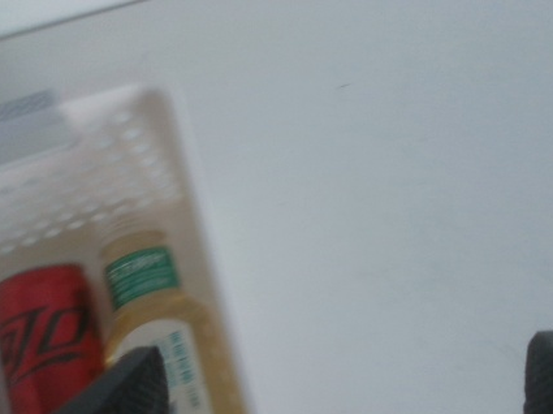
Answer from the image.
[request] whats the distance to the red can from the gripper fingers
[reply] From the fingertips, the distance to the red can comes to 10.5 inches.
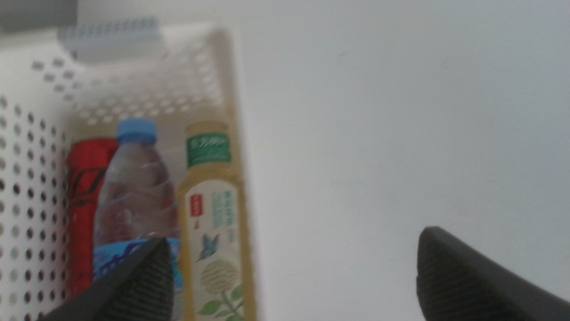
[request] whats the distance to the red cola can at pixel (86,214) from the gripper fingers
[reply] From the fingertips, the distance to the red cola can at pixel (86,214) comes to 11.2 inches.
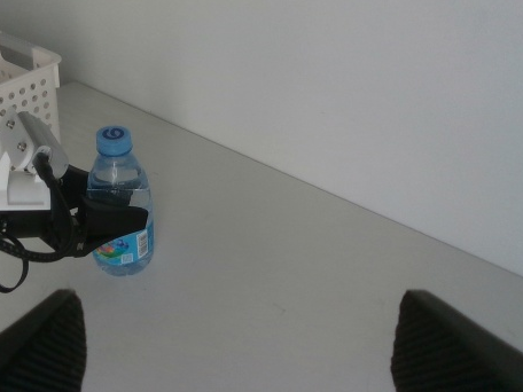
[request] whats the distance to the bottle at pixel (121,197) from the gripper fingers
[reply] From the fingertips, the distance to the bottle at pixel (121,197) comes to 15.3 inches.
